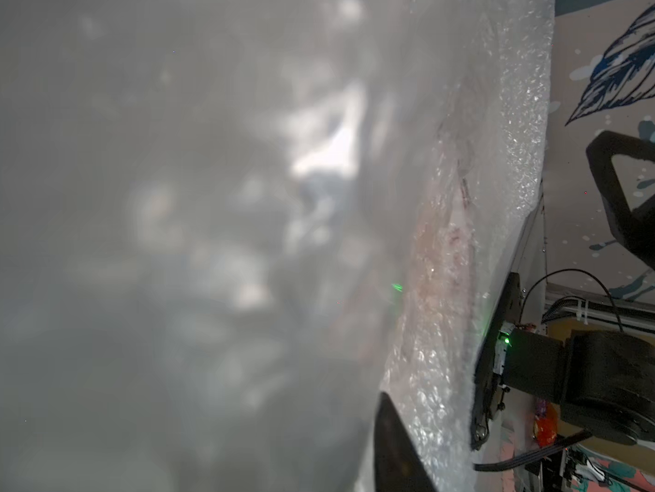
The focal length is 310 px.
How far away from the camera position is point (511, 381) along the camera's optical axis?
34.9 centimetres

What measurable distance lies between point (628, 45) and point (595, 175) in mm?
313

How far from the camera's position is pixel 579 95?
1.346 feet

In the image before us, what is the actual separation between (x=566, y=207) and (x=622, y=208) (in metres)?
0.398

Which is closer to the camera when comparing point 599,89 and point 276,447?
point 276,447

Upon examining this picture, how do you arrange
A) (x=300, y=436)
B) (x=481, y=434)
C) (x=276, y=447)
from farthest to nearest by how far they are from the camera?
(x=481, y=434)
(x=276, y=447)
(x=300, y=436)

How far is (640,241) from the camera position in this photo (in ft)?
0.649

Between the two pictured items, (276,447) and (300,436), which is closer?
(300,436)

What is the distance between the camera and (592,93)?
399 mm

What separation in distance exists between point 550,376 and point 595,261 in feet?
1.183

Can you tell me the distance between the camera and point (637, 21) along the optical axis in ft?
1.084

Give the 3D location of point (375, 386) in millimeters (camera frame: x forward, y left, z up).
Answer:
(175, -27, -72)

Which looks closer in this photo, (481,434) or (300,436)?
(300,436)

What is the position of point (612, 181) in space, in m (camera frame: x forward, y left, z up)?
(0.186, -0.181, 0.038)

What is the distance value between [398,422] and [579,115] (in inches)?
21.06

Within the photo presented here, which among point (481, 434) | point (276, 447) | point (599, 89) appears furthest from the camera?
point (599, 89)

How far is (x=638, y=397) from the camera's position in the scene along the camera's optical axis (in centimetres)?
26.1

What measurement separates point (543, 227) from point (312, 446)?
57.4 cm

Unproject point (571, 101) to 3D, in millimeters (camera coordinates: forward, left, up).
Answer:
(420, -351, 194)

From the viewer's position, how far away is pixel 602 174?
0.611 feet

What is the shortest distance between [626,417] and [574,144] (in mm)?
359

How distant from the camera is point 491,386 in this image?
1.163ft

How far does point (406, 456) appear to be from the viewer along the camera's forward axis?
71mm
